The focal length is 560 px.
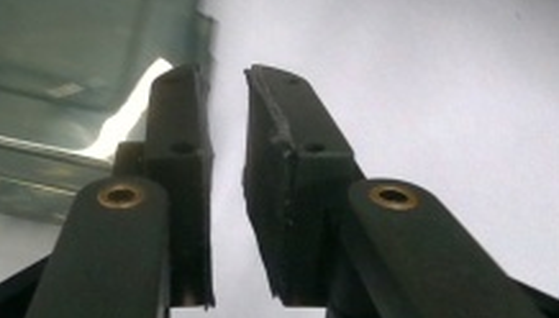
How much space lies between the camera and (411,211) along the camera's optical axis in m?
0.077

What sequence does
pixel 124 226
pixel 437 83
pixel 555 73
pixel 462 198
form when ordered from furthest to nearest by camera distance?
pixel 555 73 > pixel 437 83 > pixel 462 198 > pixel 124 226

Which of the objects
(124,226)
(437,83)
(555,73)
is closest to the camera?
(124,226)

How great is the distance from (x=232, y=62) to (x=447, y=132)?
7.8 cm

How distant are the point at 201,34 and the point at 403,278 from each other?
0.143 m

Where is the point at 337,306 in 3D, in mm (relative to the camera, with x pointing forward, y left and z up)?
(85, -8, -22)

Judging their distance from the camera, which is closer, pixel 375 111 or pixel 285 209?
pixel 285 209

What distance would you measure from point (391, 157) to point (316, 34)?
53mm

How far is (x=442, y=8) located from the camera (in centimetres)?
23.7

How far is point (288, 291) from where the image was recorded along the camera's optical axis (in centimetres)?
8.9

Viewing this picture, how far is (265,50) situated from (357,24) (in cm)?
4.2

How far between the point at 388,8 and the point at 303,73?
0.054 metres

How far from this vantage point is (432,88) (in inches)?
8.34

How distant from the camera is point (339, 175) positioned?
0.083 metres

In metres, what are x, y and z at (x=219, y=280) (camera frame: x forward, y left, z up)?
(0.148, 0.016, -0.033)

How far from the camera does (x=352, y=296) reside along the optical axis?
0.080 m

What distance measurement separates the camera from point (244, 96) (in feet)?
0.596

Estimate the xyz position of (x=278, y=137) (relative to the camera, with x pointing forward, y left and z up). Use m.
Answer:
(0.087, 0.000, 0.003)

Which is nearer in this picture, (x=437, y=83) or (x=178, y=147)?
(x=178, y=147)

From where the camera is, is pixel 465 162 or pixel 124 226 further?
pixel 465 162

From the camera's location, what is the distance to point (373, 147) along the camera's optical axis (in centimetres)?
18.9

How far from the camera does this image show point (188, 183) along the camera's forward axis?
78 millimetres

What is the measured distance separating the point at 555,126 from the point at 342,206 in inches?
6.52
